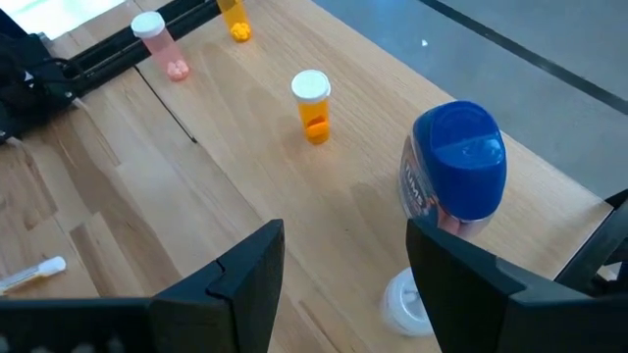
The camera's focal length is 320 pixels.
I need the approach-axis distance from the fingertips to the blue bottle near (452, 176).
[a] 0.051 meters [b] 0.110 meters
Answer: [a]
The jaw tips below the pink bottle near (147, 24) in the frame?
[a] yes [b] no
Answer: [a]
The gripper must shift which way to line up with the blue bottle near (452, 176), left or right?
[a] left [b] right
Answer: [b]
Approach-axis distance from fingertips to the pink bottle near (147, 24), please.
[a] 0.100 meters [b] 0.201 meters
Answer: [b]
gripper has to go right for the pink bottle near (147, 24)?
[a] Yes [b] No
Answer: [b]
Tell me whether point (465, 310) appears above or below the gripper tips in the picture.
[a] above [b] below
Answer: [b]
